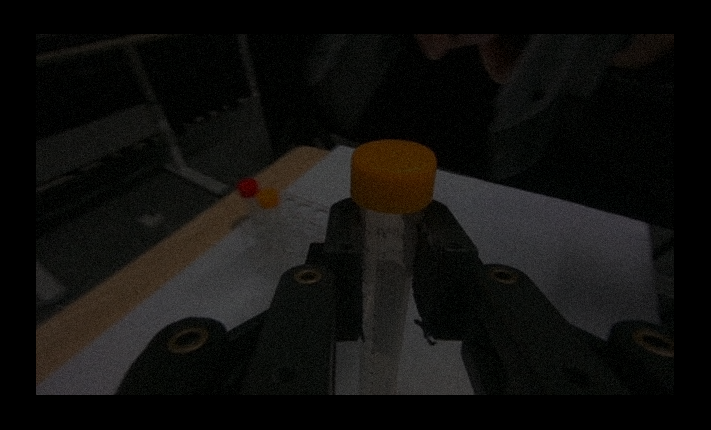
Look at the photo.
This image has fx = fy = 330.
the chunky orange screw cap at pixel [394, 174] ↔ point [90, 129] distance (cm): 175
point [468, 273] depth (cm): 7
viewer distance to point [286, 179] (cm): 59
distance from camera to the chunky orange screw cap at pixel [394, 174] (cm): 7
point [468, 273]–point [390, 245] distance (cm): 2
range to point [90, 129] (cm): 137
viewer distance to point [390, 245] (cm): 8
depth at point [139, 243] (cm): 136
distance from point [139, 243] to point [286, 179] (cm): 112
